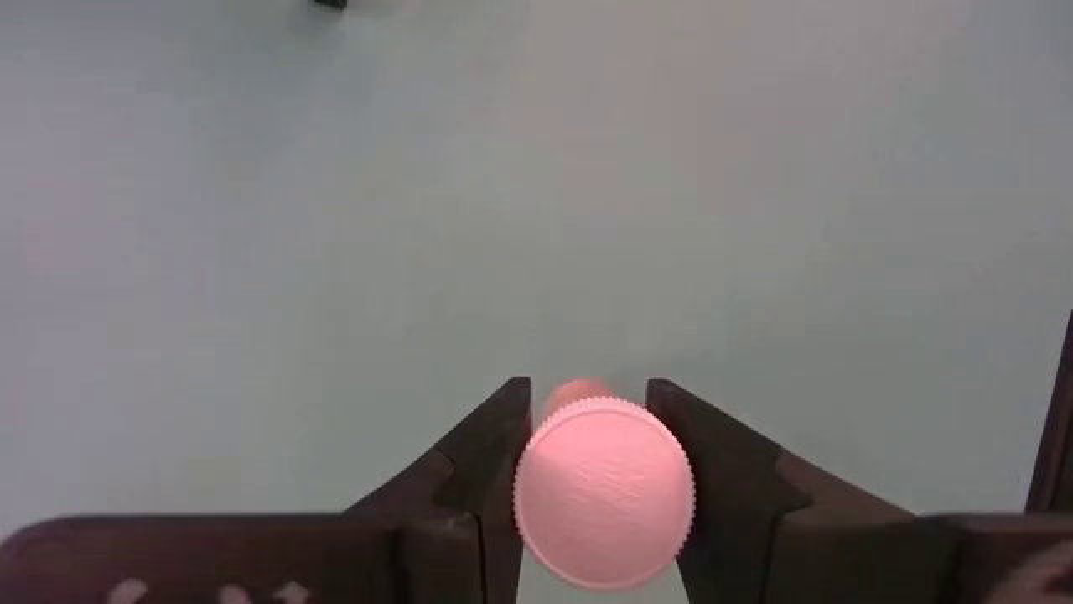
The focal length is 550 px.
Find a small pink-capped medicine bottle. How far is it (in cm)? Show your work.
Position in the image: (606, 477)
Edge pixels: (523, 453), (688, 530)
Span in pixels = √((688 - 523)² + (530 - 453)²) = 182 px
Real span ≈ 2.4 cm
Depth = focal length · real span / span in pixels = 550 · 2.4 / 182 = 7.3 cm
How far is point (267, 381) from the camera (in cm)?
14.2
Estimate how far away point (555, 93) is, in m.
0.151
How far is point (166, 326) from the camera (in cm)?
14.0
